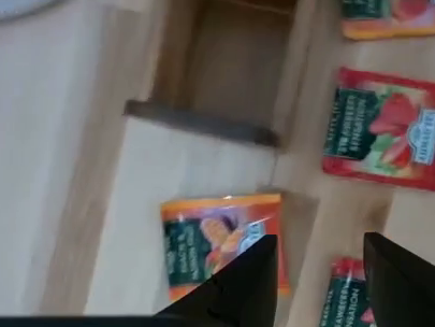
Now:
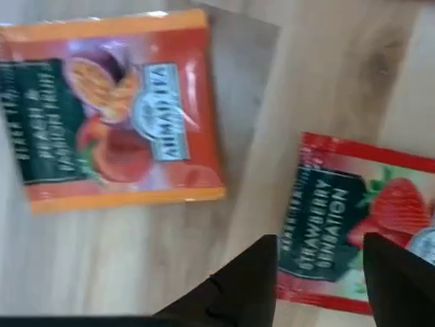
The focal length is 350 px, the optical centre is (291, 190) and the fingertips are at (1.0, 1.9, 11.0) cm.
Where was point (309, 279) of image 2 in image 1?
out of view
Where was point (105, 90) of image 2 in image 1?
[224, 236]
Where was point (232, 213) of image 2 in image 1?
[291, 306]
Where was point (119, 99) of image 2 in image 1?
[231, 241]
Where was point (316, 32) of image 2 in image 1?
[339, 202]
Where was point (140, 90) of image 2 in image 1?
[243, 236]
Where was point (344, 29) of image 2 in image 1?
[354, 200]
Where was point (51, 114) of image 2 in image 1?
[190, 248]
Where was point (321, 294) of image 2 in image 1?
out of view
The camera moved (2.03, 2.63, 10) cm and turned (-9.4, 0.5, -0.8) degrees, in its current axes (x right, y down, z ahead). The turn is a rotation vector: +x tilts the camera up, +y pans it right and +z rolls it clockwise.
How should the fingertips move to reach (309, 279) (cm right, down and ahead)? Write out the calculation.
In image 1: out of view, so can't triangulate
Estimated depth ≈ 13.7 cm
Right of the camera = (x - centre x) × depth / focal length = (309 - 291) × 13.7 / 350 = 0.7 cm
Down from the camera = (y - centre y) × depth / focal length = (279 - 190) × 13.7 / 350 = 3.5 cm
From the fingertips = (right, down, depth) - fingertips = (0.7, 3.5, 13.7) - (1.0, 1.9, 11.0) = (-0.3, 1.6, 2.7) cm
Between the fingers? no
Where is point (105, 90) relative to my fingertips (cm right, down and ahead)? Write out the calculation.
In image 1: (224, 236)
Lens distortion: small
With the camera's turn undone = (224, 236) rotated by (9.4, -0.5, 0.8) degrees = (221, 177)
Disparity in x = 221 - 105 = 116 px
Pixels from centre = 221 - 291 = -70 px
Depth = (focal length × move right - pixels from centre × move ahead) / disparity = (350 × 2.03 - (-70) × 10) / 116 = (710.5 - (-700)) / 116 = 1410.5 / 116 = 12.2 cm
Right of the camera = (x - centre x) × depth / focal length = (105 - 291) × 12.2 / 350 = -6.5 cm
Down from the camera = (y - centre y) × depth / focal length = (90 - 190) × 12.2 / 350 = -3.5 cm
From the fingertips = (right, down, depth) - fingertips = (-6.5, -3.5, 12.2) - (1.0, 1.9, 11.0) = (-7.5, -5.4, 1.2) cm
Between the fingers? no
